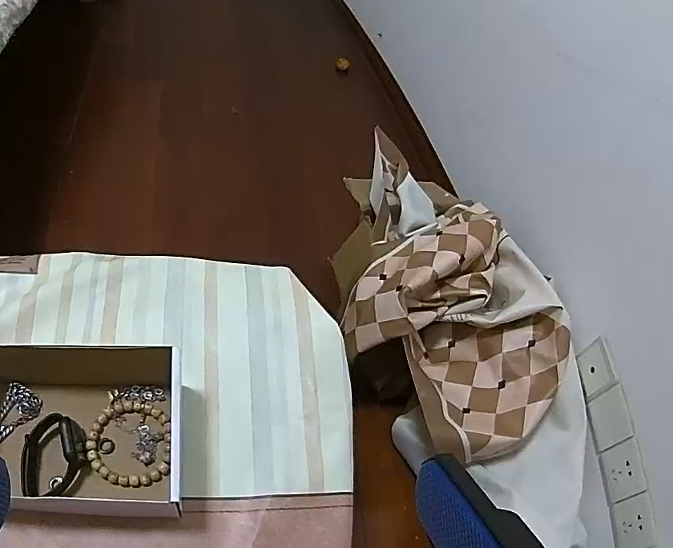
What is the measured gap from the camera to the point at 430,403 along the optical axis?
0.693 metres

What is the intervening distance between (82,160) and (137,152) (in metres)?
0.150

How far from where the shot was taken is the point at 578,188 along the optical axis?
2.667 ft

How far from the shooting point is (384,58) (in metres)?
1.625

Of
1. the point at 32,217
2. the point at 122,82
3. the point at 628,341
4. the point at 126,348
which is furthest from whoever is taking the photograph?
the point at 122,82

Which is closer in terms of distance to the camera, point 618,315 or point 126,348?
point 126,348

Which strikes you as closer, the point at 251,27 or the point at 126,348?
the point at 126,348

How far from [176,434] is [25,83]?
1558 millimetres

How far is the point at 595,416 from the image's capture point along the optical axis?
29.11 inches

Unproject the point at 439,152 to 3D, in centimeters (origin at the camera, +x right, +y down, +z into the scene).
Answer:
(29.8, -33.7, 133.9)

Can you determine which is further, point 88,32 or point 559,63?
point 88,32

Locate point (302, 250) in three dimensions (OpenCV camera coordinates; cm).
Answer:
(-7.8, -5.3, 113.7)

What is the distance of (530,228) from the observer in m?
0.961

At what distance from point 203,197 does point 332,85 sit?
70.5cm

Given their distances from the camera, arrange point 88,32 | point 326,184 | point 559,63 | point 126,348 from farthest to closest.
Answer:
point 88,32 > point 326,184 > point 559,63 > point 126,348

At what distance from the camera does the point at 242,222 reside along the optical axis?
1.144m

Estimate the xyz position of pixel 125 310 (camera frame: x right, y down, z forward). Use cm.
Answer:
(-19.9, 3.3, 43.8)

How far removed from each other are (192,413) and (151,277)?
5.93 inches

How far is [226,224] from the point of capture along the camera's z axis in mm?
1130

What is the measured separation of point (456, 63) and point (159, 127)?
83.3 cm

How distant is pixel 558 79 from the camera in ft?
2.699

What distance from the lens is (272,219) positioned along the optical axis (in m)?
1.172

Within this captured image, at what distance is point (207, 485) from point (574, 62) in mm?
881
